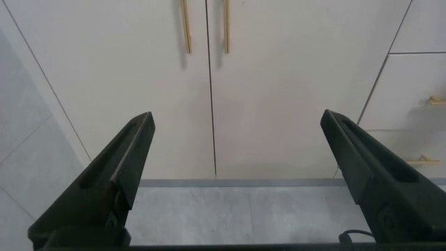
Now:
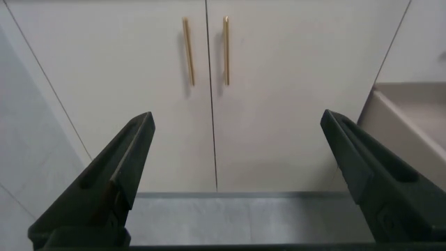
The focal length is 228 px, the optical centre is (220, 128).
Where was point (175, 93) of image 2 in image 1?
[171, 65]
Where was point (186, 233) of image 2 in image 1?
[183, 223]
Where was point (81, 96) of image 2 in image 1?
[68, 69]
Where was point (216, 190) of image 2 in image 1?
[215, 177]
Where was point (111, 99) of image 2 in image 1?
[101, 72]
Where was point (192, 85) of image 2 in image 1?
[189, 54]
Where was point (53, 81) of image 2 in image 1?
[36, 50]
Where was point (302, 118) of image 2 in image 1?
[308, 94]
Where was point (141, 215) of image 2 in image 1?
[135, 205]
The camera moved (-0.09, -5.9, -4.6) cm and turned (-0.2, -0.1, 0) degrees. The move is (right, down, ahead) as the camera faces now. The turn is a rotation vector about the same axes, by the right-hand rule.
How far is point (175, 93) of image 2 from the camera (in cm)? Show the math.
In image 1: (171, 65)
Lens distortion: small
With the camera's turn undone = (171, 65) rotated by (0.2, 0.1, 0) degrees = (171, 64)
Parallax in y = 64 - 93 = -29 px
Pixels from centre = 64 - 128 = -64 px
Depth = (focal length · move down - pixels from centre · move ahead) / parallax = (228 · (-5.9) - (-64) · (-4.6)) / (-29) = (-1345.2 - 294.4) / (-29) = -1639.6 / (-29) = 56.5 cm
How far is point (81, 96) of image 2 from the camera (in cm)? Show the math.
In image 1: (68, 69)
Lens distortion: small
With the camera's turn undone = (68, 69) rotated by (0.2, 0.1, 0) degrees = (68, 68)
Parallax in y = 68 - 96 = -28 px
Pixels from centre = 68 - 128 = -60 px
Depth = (focal length · move down - pixels from centre · move ahead) / parallax = (228 · (-5.9) - (-60) · (-4.6)) / (-28) = (-1345.2 - 276) / (-28) = -1621.2 / (-28) = 57.9 cm
